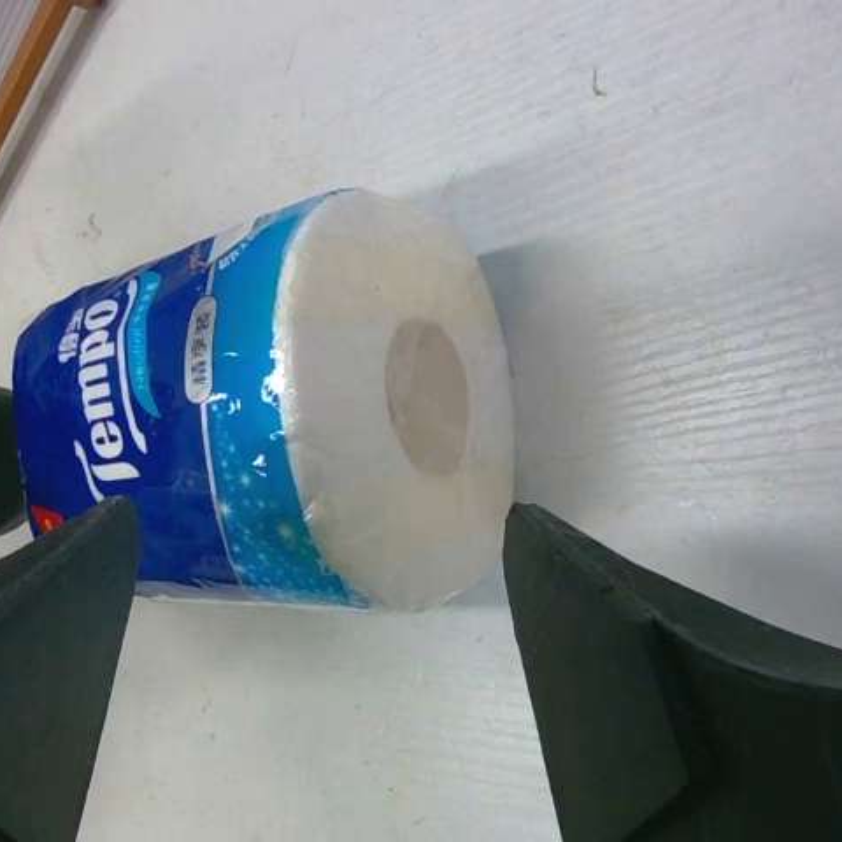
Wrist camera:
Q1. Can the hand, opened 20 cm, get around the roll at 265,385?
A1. yes

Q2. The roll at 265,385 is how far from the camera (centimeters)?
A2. 15.6

